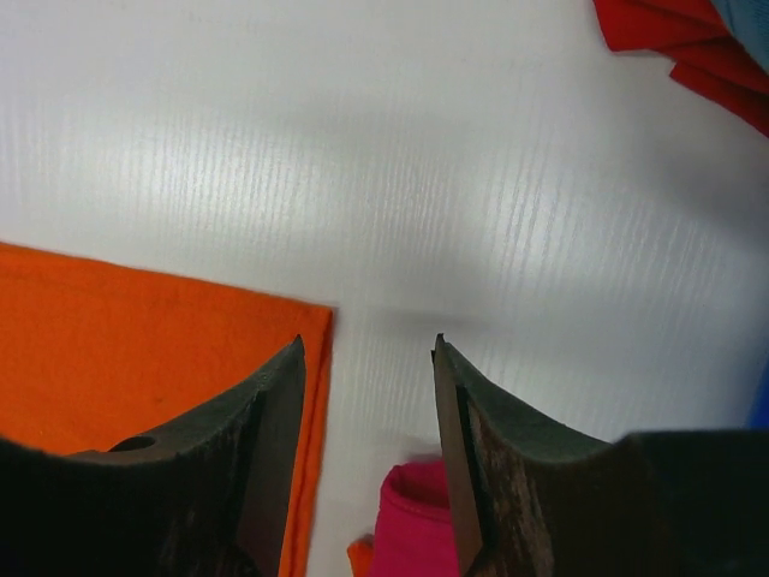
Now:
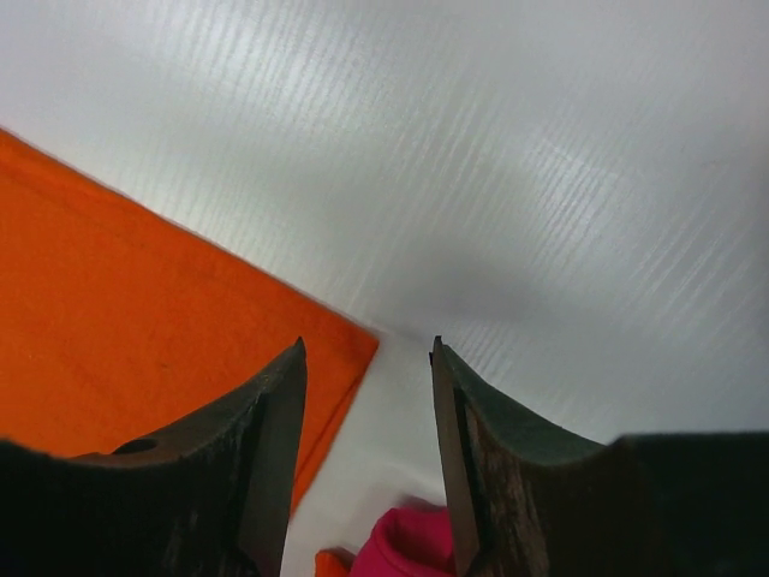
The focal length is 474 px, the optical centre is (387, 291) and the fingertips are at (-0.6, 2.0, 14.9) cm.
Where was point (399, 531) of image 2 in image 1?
[405, 481]
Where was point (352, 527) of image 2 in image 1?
[367, 503]
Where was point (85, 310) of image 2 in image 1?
[79, 371]
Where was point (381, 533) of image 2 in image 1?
[388, 485]
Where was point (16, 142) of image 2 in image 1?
[1, 245]
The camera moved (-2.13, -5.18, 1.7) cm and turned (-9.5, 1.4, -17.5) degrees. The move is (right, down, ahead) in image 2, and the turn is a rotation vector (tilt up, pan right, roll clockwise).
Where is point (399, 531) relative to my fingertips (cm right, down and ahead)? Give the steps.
Match in image 1: (405, 481)
Lens distortion: small
Corrected for the turn = (405, 481) rotated by (9.5, -1.4, 17.5) degrees = (349, 391)
Disparity in y = 391 − 531 = -140 px
Pixels from centre = 391 − 291 = 100 px
Depth = (focal length × move down − pixels from centre × move ahead) / disparity = (474 × (-5.18) − 100 × 1.7) / (-140) = (-2455.32 − 170) / (-140) = -2625.32 / (-140) = 18.8 cm
Right of the camera ≈ 0.5 cm
Down from the camera ≈ 9.7 cm
From the fingertips = (right, down, depth) − fingertips = (0.5, 9.7, 18.8) − (-0.6, 2.0, 14.9) = (1.1, 7.7, 3.9) cm
Between the fingers? no
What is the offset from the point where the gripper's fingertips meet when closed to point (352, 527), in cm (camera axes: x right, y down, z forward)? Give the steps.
Match in image 1: (367, 503)
Lens distortion: small
Corrected for the turn = (367, 503) rotated by (9.5, -1.4, 17.5) degrees = (309, 400)
Disparity in y = 400 − 527 = -127 px
Pixels from centre = 400 − 291 = 109 px
Depth = (focal length × move down − pixels from centre × move ahead) / disparity = (474 × (-5.18) − 109 × 1.7) / (-127) = (-2455.32 − 185.3) / (-127) = -2640.62 / (-127) = 20.8 cm
Right of the camera ≈ -1.6 cm
Down from the camera ≈ 10.5 cm
From the fingertips = (right, down, depth) − fingertips = (-1.6, 10.5, 20.8) − (-0.6, 2.0, 14.9) = (-1.0, 8.5, 5.9) cm
Between the fingers? no
